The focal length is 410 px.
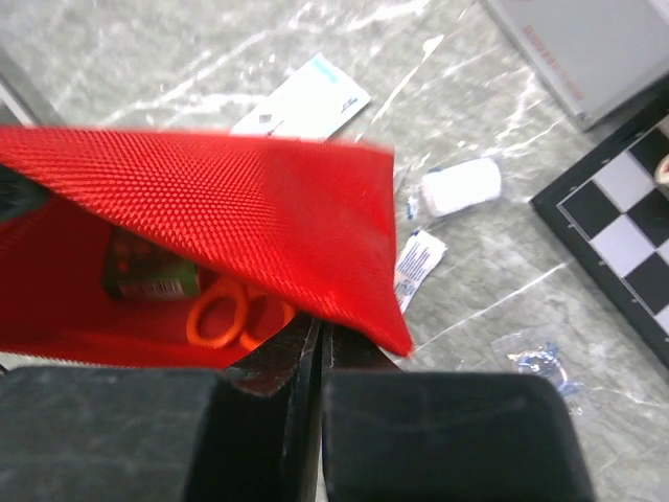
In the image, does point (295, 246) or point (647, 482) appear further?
point (647, 482)

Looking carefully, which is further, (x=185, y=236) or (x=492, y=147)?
(x=492, y=147)

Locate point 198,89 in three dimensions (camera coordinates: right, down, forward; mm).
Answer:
(-120, -133, 340)

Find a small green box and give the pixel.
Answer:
(152, 274)

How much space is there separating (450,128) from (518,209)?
0.087 meters

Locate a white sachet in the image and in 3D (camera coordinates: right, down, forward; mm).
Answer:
(418, 267), at (58, 14, 313)

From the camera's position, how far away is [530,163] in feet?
1.097

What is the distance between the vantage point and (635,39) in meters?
0.254

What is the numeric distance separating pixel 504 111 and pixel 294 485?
342 millimetres

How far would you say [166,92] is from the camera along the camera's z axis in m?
0.340

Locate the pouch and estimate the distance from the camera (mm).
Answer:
[209,199], 87 mm

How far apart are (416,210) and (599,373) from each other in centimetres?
18.8

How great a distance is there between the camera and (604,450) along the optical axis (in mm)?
304

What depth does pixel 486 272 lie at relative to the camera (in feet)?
1.055

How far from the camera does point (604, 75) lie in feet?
0.947

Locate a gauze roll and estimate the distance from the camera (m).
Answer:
[460,188], 0.301 m

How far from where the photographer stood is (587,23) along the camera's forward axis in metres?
0.277

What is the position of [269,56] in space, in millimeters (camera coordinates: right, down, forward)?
(-62, -162, 345)

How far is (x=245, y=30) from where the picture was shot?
348mm

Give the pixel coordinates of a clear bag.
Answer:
(538, 361)

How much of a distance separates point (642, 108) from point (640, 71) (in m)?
0.077

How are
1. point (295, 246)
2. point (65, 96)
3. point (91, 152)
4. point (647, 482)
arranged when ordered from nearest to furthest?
point (91, 152) < point (295, 246) < point (647, 482) < point (65, 96)
